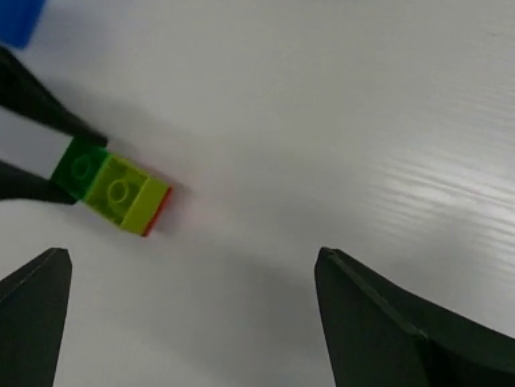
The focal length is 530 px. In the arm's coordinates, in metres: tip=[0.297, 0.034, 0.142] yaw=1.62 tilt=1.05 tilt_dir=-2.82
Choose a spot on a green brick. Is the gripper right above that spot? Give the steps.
Green brick: pixel (80, 165)
Going straight down, the gripper lands at: (317, 259)
Offset right in the picture: about -0.120 m
Offset up in the picture: about 0.054 m
Picture right, in the arm's axes = (cos(yaw), sin(yaw)) = (cos(1.62), sin(1.62)) = (-0.049, 0.999)
Picture up, in the arm's axes = (-sin(yaw), cos(yaw)) = (-0.999, -0.049)
Move = offset right * picture right + offset up * picture up = -0.120 * (-0.049, 0.999) + 0.054 * (-0.999, -0.049) = (-0.048, -0.123) m
Goal = tip + move = (0.297, 0.034) + (-0.048, -0.123) = (0.249, -0.089) m
Distance to move = sqrt((-0.048)^2 + (-0.123)^2) = 0.132 m
Lined up (within 0.02 m)? 0.132 >= 0.02, so no
